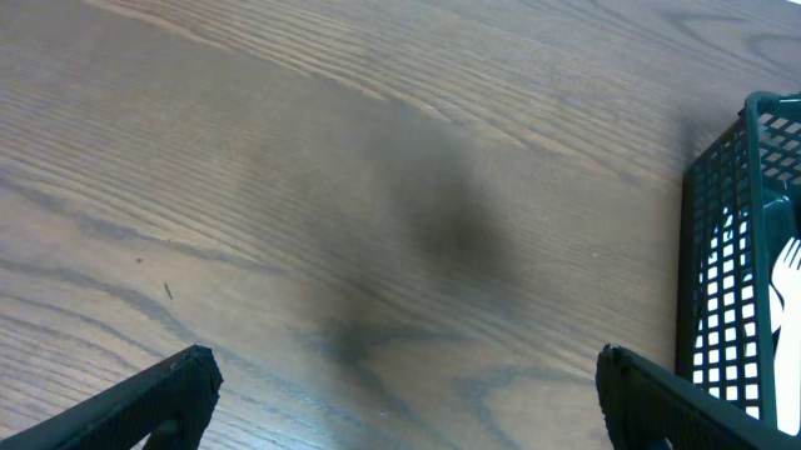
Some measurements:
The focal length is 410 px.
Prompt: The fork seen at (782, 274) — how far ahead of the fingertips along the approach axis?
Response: About 21.2 cm

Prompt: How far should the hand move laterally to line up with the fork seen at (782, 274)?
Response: Right: 31.5 cm

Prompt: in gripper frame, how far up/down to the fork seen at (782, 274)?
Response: Down: 11.1 cm

